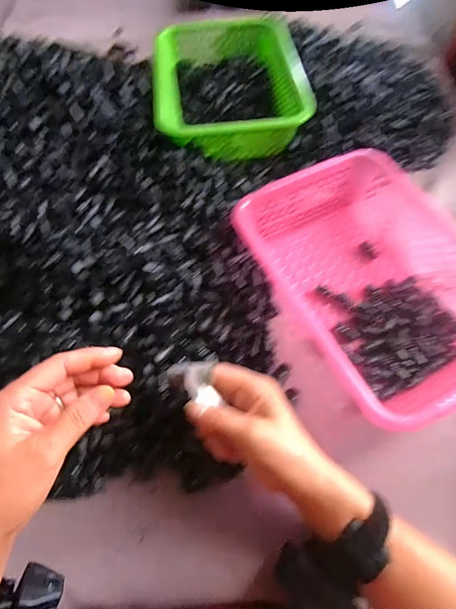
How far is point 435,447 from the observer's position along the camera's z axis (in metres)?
0.359

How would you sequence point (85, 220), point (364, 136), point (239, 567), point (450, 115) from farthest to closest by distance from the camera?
point (450, 115)
point (364, 136)
point (85, 220)
point (239, 567)

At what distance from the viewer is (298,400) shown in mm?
381

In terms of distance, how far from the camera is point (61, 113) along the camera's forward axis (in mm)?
486

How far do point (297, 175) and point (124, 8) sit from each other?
744 mm

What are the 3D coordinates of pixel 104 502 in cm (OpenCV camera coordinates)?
(-12.1, 19.4, 34.1)

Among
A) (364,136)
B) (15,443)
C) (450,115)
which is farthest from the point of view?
(450,115)

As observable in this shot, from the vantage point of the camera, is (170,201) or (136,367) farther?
(170,201)

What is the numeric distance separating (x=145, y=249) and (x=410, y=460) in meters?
0.366

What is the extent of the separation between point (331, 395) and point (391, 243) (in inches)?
9.11

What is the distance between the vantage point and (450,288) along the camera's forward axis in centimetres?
42.3

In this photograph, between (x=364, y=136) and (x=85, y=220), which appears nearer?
(x=85, y=220)

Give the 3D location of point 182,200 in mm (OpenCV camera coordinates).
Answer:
(-61, -139, 465)

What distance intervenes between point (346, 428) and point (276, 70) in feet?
1.916

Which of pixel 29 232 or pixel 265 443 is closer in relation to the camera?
pixel 265 443

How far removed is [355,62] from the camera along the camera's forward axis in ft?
2.010

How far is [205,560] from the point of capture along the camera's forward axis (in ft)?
1.056

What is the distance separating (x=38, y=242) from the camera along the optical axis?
0.425m

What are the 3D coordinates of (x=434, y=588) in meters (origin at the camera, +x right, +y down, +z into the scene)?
(0.149, 0.205, 0.251)

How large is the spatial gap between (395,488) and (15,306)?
464 mm

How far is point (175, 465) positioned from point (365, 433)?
0.662 feet

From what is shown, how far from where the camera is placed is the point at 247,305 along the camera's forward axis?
40.9 cm

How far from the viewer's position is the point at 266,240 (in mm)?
479
